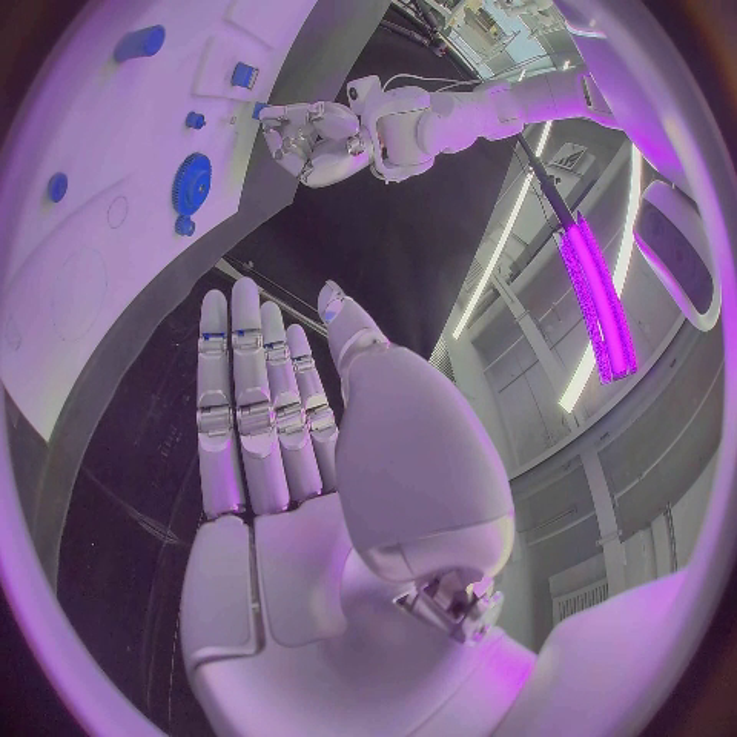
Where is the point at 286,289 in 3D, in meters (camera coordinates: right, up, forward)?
(-0.392, 0.327, 1.011)

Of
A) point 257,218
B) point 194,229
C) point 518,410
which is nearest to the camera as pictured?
point 194,229

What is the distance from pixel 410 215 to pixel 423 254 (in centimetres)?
20.1

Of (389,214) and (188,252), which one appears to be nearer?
(188,252)

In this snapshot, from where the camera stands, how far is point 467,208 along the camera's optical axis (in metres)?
1.083

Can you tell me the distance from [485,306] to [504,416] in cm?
139.2

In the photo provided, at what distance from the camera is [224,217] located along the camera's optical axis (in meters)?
0.263

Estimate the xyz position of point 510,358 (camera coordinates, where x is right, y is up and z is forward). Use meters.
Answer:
(2.058, 0.103, 2.443)

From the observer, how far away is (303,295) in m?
1.050

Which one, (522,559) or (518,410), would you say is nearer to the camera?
(522,559)

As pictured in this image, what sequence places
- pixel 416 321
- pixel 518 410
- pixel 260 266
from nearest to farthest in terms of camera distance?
pixel 260 266
pixel 416 321
pixel 518 410

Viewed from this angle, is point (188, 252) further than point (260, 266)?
No

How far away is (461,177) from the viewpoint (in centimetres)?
101.0

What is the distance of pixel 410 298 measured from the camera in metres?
1.250

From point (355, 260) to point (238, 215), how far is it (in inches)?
34.26

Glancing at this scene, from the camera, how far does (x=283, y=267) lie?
3.439ft

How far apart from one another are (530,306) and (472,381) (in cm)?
126.0

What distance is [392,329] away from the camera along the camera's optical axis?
1.301m

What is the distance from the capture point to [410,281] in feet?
3.976

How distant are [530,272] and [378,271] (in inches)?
105.26

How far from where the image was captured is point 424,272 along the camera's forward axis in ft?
3.945

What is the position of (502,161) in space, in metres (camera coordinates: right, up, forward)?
(1.006, 1.177, 0.994)

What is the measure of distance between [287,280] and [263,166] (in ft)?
2.548
